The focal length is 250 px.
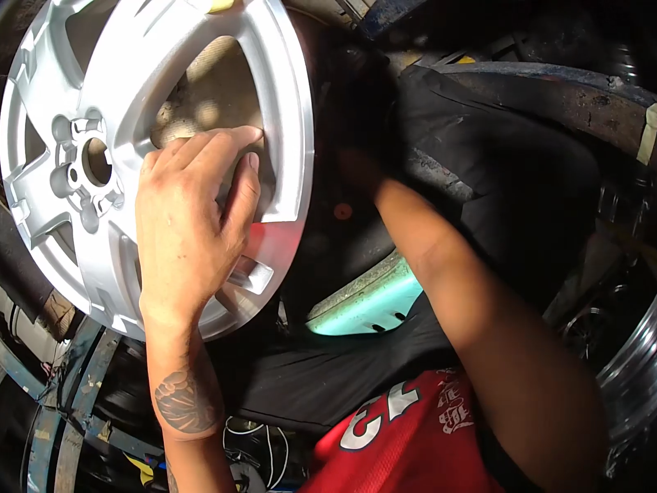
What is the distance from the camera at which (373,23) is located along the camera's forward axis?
1.002 ft

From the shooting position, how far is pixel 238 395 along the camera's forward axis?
28.9 cm

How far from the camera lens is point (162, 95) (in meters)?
0.138

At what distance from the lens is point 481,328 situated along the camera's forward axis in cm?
18.4

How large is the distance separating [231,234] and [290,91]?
0.098 meters

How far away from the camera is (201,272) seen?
14.8 cm

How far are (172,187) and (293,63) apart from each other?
102 mm

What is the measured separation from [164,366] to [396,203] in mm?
347

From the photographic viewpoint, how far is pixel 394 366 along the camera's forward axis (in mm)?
365

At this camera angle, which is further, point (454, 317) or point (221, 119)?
point (221, 119)

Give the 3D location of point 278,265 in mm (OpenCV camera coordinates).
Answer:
(-41, 15, 202)

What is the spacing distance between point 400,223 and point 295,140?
0.227 meters

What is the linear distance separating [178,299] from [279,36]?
0.180 metres

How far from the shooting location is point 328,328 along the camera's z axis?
16.75 inches

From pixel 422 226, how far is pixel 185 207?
0.267m

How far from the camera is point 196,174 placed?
0.418ft

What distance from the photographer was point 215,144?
138mm

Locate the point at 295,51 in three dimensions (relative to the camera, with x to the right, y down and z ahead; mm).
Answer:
(-18, -114, 114)

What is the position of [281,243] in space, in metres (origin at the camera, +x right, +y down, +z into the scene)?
(-0.035, -0.002, 0.190)
